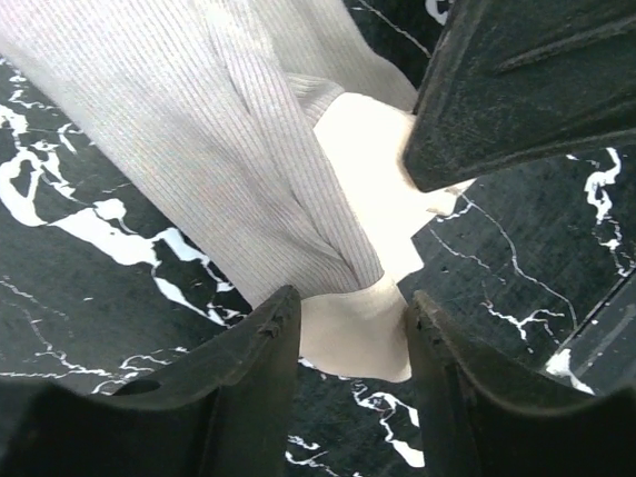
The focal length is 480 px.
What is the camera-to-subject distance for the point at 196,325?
0.570 ft

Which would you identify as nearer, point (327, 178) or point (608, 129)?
point (608, 129)

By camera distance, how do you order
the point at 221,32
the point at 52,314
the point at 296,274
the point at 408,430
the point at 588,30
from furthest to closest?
the point at 408,430 > the point at 52,314 > the point at 296,274 > the point at 221,32 > the point at 588,30

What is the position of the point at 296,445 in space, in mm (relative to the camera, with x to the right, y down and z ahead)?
(-8, 85, 198)

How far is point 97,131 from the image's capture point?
0.429 feet

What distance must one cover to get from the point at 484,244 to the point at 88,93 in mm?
149

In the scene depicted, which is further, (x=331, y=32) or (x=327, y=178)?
(x=331, y=32)

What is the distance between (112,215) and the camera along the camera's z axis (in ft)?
0.518

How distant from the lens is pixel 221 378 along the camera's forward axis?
0.080 meters

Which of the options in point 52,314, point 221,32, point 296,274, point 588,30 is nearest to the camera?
point 588,30

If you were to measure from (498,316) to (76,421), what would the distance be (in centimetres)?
19.5

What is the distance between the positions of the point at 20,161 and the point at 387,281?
113 millimetres

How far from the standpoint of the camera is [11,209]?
0.151 metres

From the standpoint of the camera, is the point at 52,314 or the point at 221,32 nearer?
the point at 221,32

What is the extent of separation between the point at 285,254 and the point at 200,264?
43 millimetres

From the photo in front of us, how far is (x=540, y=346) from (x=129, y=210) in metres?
0.184

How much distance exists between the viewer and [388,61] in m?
0.160

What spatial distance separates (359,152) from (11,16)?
0.087m

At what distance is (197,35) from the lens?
0.115m

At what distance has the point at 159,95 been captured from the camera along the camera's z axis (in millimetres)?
121

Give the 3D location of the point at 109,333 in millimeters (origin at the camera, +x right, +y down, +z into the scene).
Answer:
(-70, 32, 167)

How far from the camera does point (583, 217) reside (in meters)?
0.202

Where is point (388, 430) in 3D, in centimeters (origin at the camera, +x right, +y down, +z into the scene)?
(3.1, 8.4, 20.7)
